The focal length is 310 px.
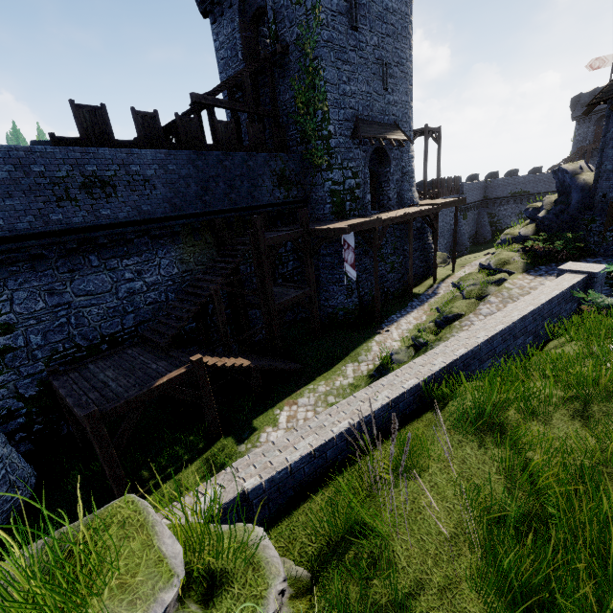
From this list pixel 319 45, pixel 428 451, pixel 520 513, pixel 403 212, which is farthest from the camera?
pixel 403 212

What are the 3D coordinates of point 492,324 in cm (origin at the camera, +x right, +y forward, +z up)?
(416, 684, -40)

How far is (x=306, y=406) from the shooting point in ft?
38.2

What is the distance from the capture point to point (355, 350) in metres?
15.3

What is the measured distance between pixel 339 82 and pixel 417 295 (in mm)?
13995

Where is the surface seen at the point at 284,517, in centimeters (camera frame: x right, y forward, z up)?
(-26, 373, -257)

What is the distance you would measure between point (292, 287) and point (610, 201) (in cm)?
1651

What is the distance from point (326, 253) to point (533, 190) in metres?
43.1

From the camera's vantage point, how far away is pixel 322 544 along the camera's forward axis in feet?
11.0

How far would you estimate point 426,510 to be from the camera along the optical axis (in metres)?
3.10

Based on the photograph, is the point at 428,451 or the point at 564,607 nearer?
the point at 564,607

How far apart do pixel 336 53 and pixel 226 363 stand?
56.4ft

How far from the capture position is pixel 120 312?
498 inches

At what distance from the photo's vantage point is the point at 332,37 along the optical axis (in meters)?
16.1

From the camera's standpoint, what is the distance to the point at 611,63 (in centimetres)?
4122

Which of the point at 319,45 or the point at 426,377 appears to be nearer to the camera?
the point at 426,377

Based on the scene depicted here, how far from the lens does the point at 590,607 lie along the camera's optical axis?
2.19m

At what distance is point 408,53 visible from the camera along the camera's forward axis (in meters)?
21.0

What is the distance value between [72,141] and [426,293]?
68.5ft

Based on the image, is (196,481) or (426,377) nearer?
(426,377)

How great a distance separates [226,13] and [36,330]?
21816 millimetres

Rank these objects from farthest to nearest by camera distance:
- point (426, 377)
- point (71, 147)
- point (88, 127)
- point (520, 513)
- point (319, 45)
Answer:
point (319, 45) → point (88, 127) → point (71, 147) → point (426, 377) → point (520, 513)

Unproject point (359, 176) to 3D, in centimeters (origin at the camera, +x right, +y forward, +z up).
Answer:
(338, 1948, 825)
